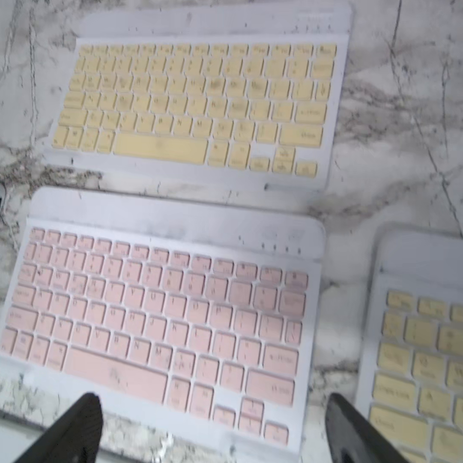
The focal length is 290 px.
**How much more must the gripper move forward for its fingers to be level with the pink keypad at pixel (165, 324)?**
10.6 cm

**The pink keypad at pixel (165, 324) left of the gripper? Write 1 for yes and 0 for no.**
1

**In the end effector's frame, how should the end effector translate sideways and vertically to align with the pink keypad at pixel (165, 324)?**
left by 3.7 cm, then down by 5.4 cm

